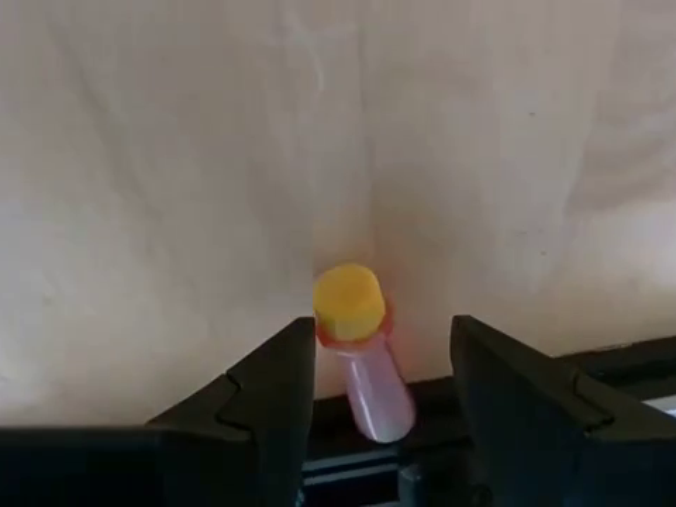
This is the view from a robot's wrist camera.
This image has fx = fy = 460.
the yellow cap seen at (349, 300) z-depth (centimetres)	10.9
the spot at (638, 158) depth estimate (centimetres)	10.5
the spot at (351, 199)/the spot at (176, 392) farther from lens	spot at (176, 392)
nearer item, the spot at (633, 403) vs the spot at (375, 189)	spot at (633, 403)
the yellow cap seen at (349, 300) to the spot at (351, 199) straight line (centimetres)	2.5
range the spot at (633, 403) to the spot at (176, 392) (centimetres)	12.7
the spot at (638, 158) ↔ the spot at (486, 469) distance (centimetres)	7.7
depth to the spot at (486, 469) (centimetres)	8.8
